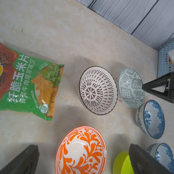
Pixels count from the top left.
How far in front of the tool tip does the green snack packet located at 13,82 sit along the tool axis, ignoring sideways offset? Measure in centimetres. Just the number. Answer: 10.1
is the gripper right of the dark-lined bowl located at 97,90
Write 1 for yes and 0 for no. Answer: 0
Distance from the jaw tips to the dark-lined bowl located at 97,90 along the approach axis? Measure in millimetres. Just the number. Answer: 176
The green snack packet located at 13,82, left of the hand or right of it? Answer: left
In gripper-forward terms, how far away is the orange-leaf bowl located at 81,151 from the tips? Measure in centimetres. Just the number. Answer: 8.4
